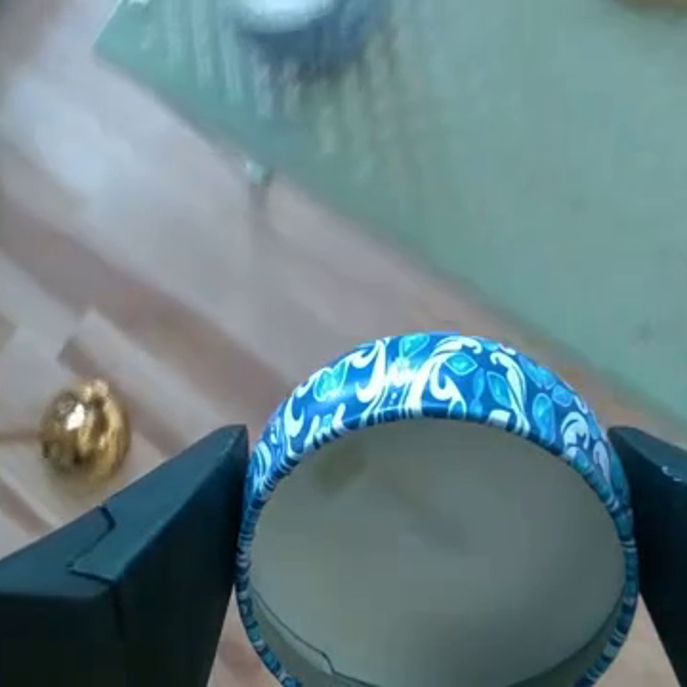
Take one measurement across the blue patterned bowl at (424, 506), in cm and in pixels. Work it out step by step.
Real size: about 5.6 cm
Edges: (243, 509), (630, 509)
Size in pixels = 630 - 243 = 387 px
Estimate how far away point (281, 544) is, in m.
0.10
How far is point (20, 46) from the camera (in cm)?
46.5
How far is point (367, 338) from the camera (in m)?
0.38
